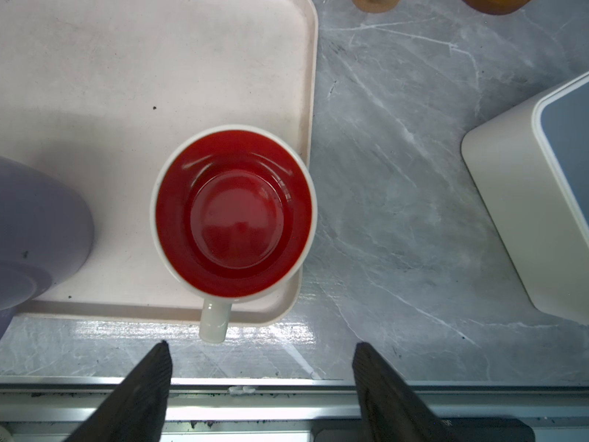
Judging from the image, how far is the white-and-grey box at pixel (x=552, y=210) from the lavender mug at pixel (x=36, y=229)? Use cm. Answer: 33.8 centimetres
please estimate depth for the lavender mug at pixel (x=36, y=229)
Use cm. Answer: 11.5 centimetres
Which one is more distant from the lens: the white-and-grey box at pixel (x=552, y=210) or the red-lined mug at pixel (x=233, y=214)? Answer: the white-and-grey box
What distance separates point (x=342, y=258) from the camera? Use cm. Answer: 22.3 centimetres
